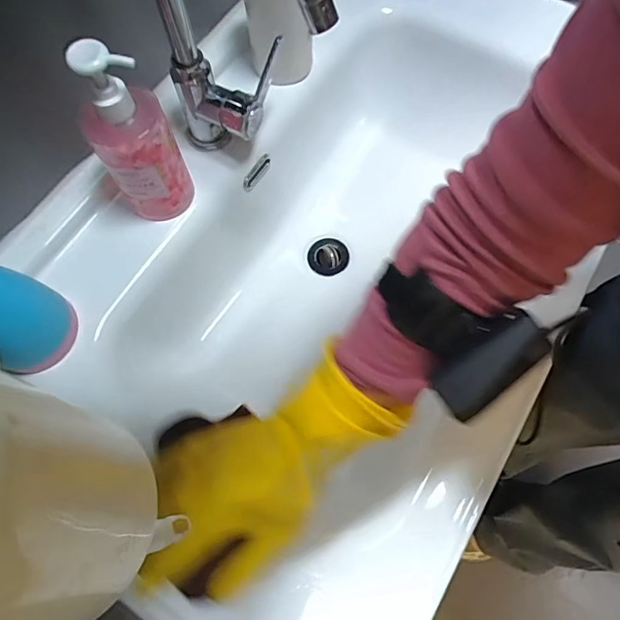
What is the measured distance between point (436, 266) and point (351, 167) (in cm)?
47.8

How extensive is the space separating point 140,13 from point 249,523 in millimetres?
535

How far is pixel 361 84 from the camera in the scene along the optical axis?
24.38 inches

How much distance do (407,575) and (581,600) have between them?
1.251m

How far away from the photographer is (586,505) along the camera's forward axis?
2.241ft

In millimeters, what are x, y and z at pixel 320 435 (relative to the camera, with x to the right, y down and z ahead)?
(8, 89, 314)

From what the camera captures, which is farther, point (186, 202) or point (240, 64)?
point (240, 64)

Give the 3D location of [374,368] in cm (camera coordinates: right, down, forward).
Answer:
(4.2, 3.9, 29.1)

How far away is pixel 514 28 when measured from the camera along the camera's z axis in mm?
635

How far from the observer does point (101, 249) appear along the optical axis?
46.9cm

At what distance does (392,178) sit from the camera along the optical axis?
2.399 feet

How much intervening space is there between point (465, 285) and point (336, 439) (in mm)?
139

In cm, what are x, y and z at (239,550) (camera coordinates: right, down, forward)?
(-5.2, 17.7, 32.4)

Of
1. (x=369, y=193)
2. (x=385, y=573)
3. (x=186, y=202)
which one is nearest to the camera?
(x=385, y=573)

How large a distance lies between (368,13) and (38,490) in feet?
2.152

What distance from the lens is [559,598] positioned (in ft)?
4.085

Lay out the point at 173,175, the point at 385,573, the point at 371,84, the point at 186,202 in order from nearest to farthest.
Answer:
the point at 385,573 < the point at 173,175 < the point at 186,202 < the point at 371,84

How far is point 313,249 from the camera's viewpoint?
25.00 inches

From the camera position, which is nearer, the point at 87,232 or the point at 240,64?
the point at 87,232

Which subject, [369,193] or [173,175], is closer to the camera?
[173,175]

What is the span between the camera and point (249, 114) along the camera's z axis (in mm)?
445

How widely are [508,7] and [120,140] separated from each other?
22.58 inches

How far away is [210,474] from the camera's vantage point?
328mm
